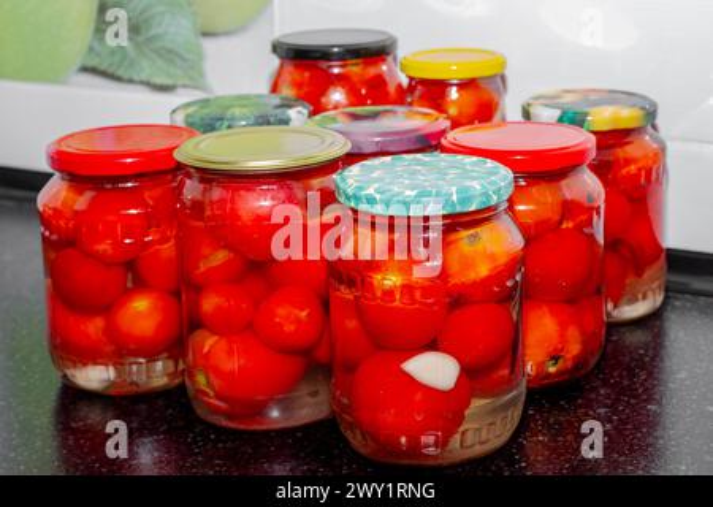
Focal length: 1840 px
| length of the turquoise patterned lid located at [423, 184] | 87 millimeters |
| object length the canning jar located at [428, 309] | 155 millimeters |
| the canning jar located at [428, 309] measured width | 93 millimeters |
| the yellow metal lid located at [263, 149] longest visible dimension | 92 millimeters |
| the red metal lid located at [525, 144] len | 83 millimeters |
